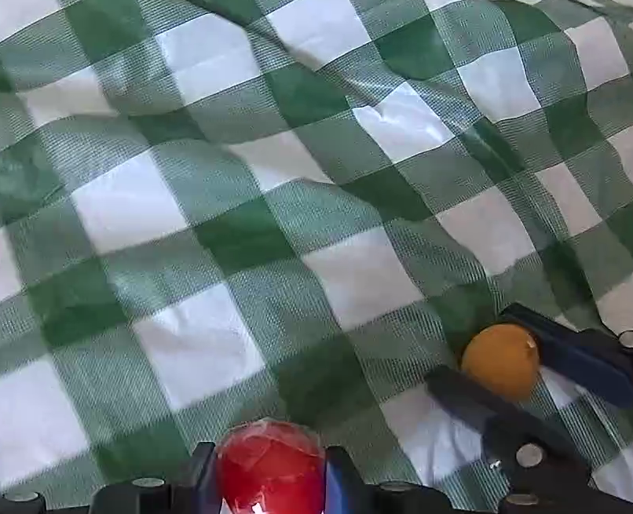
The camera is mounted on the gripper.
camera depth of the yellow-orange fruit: 173 mm
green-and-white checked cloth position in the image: (x=166, y=232)
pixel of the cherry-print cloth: cherry-print cloth not found
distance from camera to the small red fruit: 126 mm
